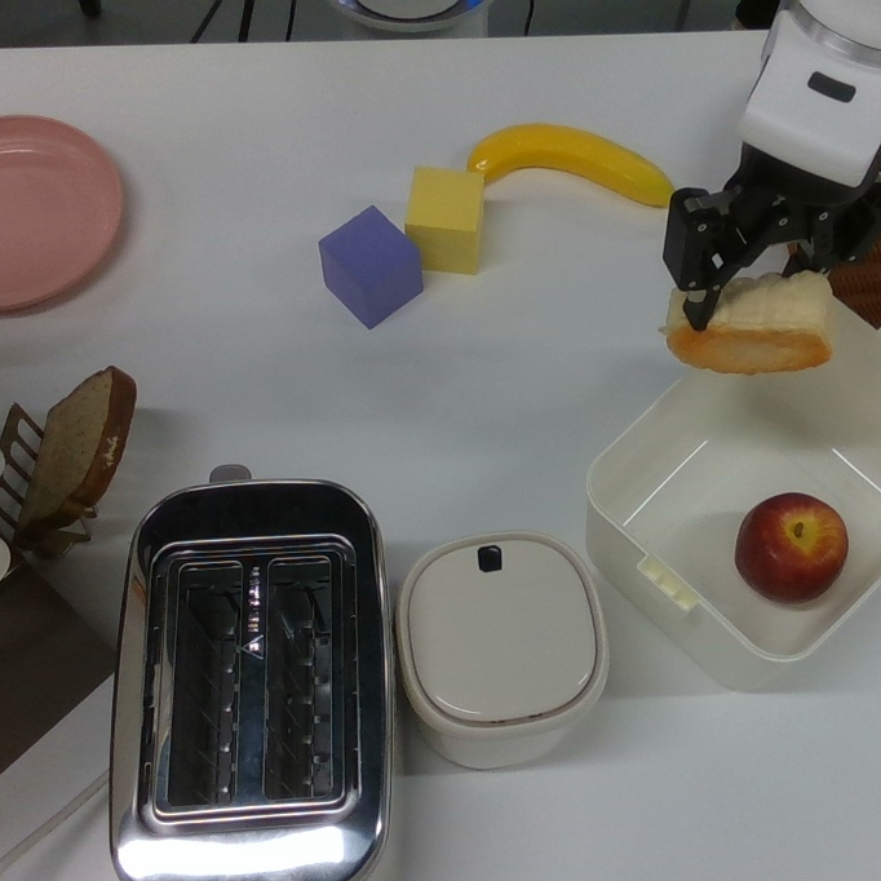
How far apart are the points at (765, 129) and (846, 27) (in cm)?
5.8
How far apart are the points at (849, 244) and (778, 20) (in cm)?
18.2
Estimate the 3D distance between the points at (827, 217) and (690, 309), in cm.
9.8
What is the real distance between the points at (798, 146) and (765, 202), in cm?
10.6
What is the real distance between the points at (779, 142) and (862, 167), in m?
0.04
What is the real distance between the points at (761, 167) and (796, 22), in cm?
8.7
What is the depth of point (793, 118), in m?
0.52
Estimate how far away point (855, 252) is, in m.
0.69
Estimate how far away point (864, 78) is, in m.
0.53
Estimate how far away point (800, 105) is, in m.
0.52
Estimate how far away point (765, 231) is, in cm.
64.4
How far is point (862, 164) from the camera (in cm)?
52.1
